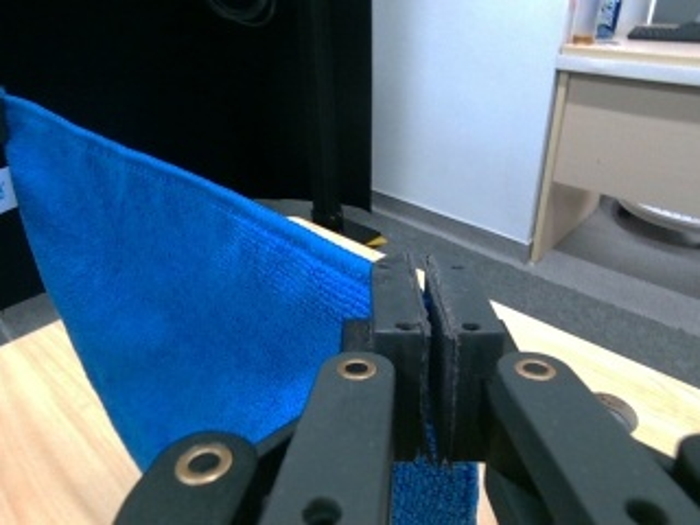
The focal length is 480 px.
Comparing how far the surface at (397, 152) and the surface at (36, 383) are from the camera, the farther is the surface at (397, 152).
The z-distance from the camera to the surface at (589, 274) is 159.8 centimetres.
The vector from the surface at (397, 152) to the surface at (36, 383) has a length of 164.4 centimetres.
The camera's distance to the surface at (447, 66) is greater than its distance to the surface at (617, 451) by 156.5 centimetres.
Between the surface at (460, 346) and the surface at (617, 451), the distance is 2.7 centimetres.
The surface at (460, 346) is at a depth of 7.3 centimetres.
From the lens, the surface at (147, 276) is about 21.4 centimetres away.
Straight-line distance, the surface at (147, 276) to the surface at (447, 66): 161.4 centimetres.
